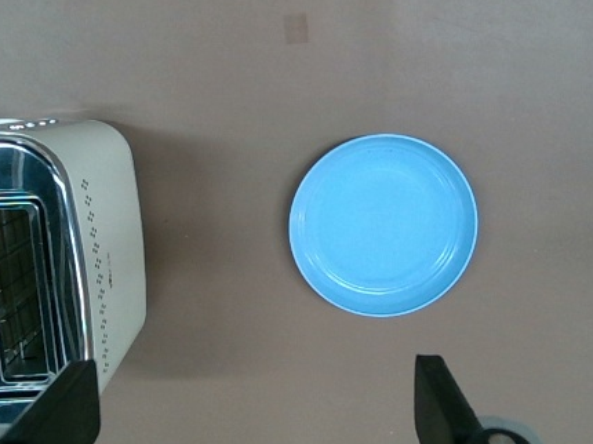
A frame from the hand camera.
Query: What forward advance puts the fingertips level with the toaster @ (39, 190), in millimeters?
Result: 226 mm
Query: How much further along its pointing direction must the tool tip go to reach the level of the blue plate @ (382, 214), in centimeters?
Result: 40.9 cm
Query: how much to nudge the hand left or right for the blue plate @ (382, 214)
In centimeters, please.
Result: right: 10.5 cm
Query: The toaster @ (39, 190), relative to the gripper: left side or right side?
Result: left
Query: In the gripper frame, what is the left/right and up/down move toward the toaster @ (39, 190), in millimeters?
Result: left: 176 mm, up: 24 mm
